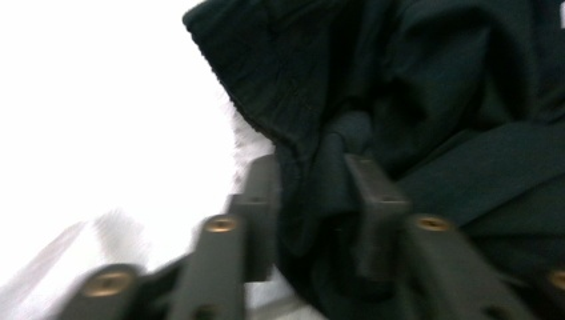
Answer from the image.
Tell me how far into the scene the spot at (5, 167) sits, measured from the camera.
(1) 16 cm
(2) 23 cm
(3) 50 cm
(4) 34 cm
1
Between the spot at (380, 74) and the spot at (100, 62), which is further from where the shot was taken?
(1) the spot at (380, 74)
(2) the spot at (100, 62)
2
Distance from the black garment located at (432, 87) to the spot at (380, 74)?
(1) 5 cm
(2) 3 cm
2
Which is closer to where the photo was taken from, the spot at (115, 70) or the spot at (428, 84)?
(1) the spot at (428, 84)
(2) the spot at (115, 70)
1
